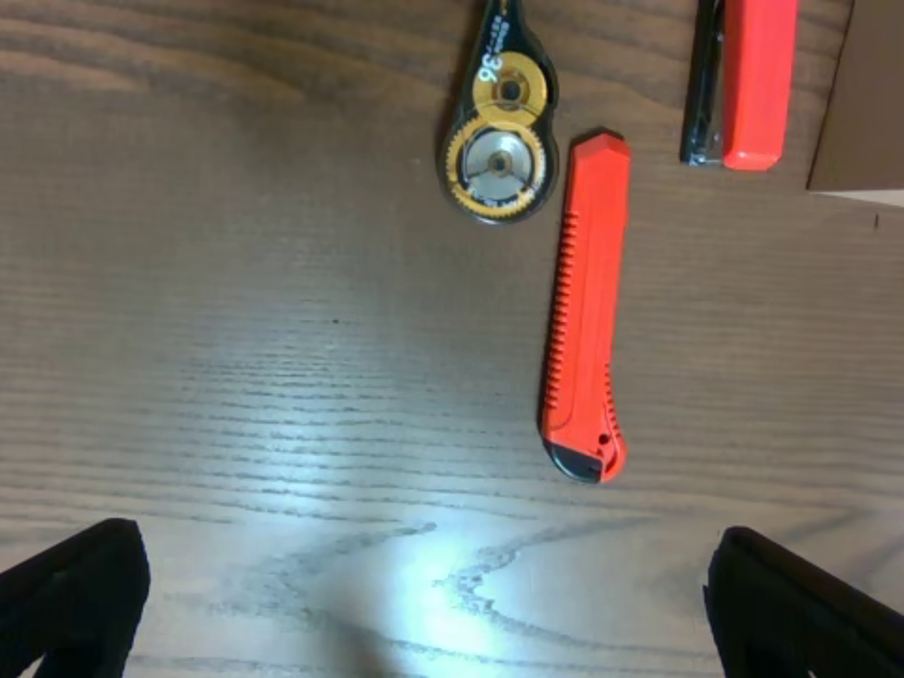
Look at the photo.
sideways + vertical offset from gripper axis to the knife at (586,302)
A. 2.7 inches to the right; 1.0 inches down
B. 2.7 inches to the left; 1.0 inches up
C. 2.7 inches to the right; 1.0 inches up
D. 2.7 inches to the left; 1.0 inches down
A. 2.7 inches to the right; 1.0 inches down
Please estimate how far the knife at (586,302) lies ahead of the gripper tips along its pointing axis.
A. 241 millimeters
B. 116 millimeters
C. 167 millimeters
C. 167 millimeters
